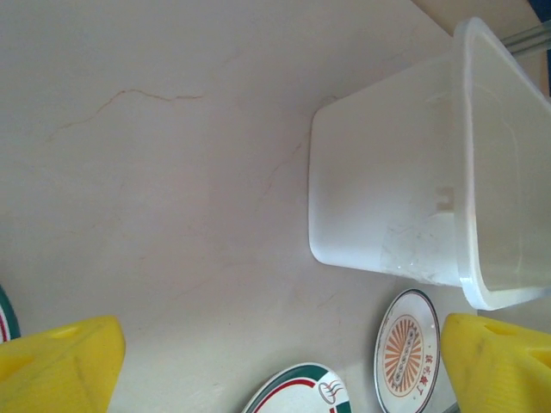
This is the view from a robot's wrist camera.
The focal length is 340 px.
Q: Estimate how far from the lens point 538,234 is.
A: about 44.7 cm
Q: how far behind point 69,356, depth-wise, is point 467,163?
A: about 16.2 cm
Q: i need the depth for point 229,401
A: about 30.0 cm
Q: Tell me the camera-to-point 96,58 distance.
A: about 24.6 cm
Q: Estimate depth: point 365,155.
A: about 31.6 cm
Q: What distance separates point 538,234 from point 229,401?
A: about 44.1 cm
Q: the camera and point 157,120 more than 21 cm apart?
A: yes
